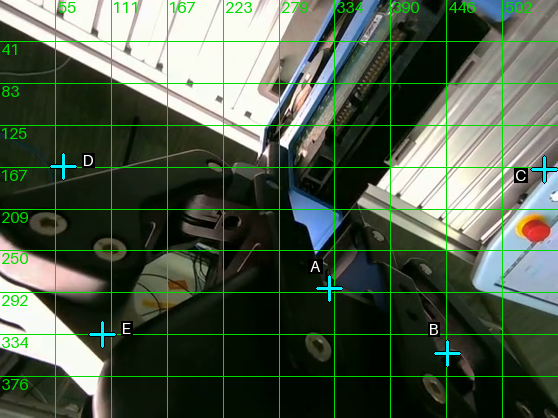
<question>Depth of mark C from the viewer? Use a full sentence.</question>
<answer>Relative to the camera, mark C sits at a depth of 0.459 m.</answer>
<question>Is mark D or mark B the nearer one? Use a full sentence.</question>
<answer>Comparing mark D and mark B, the smaller distance from the camera belongs to mark B.</answer>
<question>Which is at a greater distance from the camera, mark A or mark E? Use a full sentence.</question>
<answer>Of mark A and mark E, the one with the larger depth is mark A.</answer>
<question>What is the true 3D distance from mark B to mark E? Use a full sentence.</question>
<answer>Mark B and mark E sit about 0.095 m from each other.</answer>
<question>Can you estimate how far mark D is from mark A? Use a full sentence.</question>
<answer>The distance from mark A to mark D is 1.583 m.</answer>
